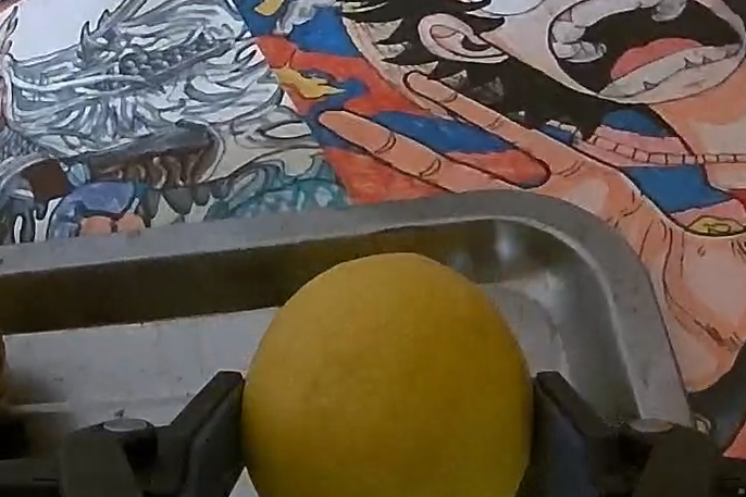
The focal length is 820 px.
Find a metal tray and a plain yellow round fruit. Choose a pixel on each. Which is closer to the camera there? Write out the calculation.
Metal tray: pixel (116, 327), depth: about 20.6 cm
Plain yellow round fruit: pixel (388, 386), depth: about 11.7 cm
Comparison: 11.7 < 20.6
Closer to the camera: plain yellow round fruit
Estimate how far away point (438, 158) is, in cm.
24.1
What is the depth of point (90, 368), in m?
0.20
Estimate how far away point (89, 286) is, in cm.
20.6
